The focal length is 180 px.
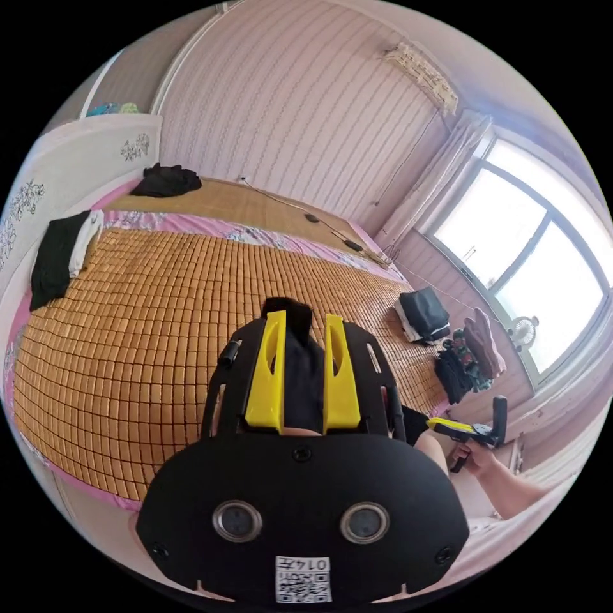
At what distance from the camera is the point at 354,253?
47.30 inches

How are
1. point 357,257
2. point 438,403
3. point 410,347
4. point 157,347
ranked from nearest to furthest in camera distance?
point 157,347, point 438,403, point 410,347, point 357,257

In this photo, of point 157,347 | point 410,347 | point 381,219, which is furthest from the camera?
point 381,219

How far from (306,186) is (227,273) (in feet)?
4.83

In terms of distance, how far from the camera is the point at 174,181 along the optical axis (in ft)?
2.54

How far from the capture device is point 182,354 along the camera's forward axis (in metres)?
0.33

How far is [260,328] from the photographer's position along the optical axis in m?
0.10

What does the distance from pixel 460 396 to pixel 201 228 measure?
4.585 feet

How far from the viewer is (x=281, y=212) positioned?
1.14 meters

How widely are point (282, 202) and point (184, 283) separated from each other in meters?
1.23

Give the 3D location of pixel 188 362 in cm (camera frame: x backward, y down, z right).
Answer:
(-32.6, 10.6, -25.4)

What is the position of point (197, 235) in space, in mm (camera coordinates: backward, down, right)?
(-599, -307, -437)

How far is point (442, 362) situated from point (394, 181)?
6.371ft

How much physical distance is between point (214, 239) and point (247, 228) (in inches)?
9.06

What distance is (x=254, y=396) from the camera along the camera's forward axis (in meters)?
0.07

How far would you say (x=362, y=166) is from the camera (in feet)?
4.65

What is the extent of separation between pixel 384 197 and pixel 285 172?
3.783ft

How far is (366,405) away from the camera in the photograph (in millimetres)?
65

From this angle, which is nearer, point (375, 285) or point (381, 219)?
point (375, 285)

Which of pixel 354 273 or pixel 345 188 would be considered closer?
pixel 354 273

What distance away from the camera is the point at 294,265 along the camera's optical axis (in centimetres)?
75.9

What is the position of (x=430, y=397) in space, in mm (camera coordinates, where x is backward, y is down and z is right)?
(-585, 345, 499)

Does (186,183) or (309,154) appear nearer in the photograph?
(186,183)
